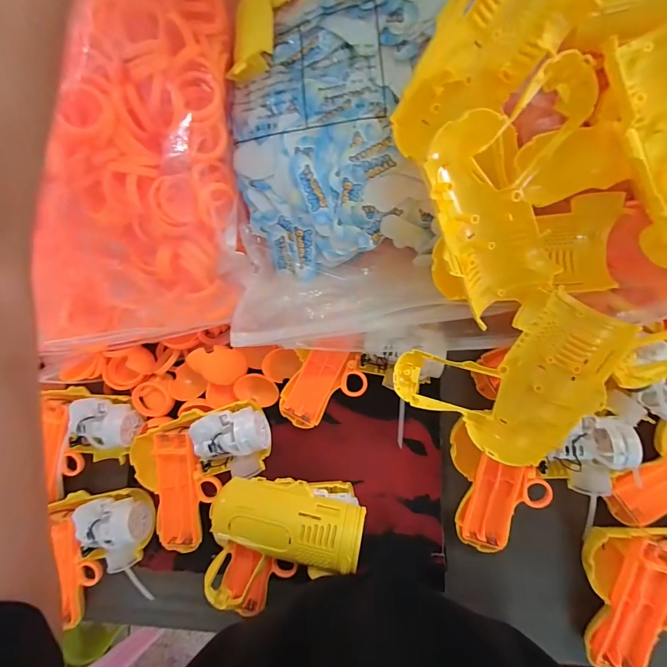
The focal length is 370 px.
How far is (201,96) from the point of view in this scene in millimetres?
267

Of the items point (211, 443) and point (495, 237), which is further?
point (211, 443)

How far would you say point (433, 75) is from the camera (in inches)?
9.79

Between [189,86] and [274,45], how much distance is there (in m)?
0.073

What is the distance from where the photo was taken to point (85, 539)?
0.356 meters

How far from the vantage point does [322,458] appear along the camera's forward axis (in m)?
0.358

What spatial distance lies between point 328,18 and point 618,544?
47.3 cm

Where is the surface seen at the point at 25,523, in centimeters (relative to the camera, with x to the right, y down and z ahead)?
(-12.1, 7.5, 14.8)

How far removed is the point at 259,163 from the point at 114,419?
0.270 meters

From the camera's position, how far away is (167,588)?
38.6 cm

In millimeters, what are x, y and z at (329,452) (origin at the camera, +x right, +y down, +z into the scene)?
(-4, 114, 361)

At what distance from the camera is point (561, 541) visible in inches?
12.97

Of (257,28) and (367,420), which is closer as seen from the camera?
(257,28)

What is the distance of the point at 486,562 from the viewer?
13.37 inches

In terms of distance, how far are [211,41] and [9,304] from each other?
0.238 metres

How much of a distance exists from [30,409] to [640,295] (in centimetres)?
41.1

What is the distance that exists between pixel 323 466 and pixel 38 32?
1.119 ft

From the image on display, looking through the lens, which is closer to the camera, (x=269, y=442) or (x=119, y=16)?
(x=119, y=16)

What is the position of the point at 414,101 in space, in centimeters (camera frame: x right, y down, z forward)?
(5.4, -15.4, 24.9)

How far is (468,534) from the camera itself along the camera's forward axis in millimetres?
325

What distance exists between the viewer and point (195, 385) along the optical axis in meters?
0.382
